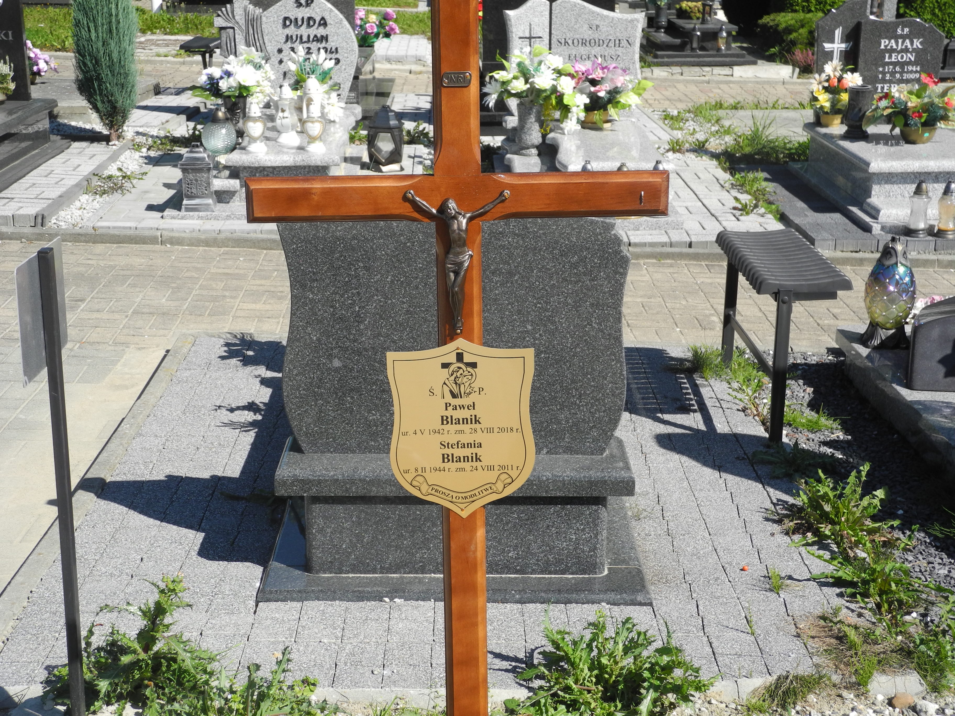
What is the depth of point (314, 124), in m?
7.821
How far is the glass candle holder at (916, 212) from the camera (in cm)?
747.0
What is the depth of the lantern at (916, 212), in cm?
747.0
